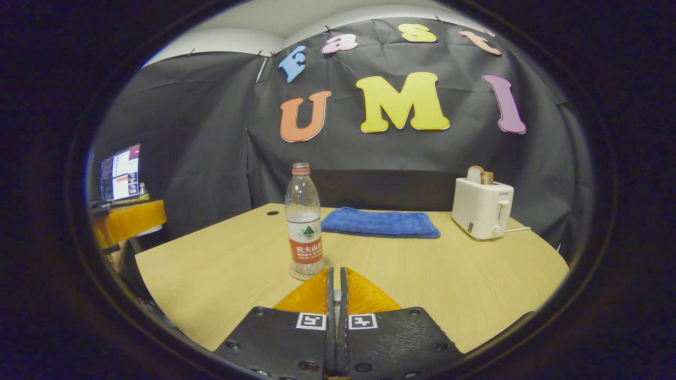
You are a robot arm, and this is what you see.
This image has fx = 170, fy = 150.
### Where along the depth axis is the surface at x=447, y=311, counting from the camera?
17.6 cm.

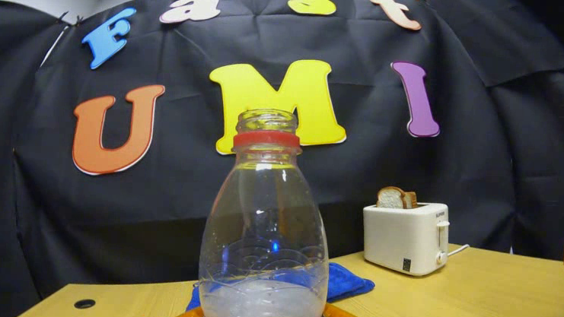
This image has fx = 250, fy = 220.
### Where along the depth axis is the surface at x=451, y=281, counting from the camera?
31.3 cm.

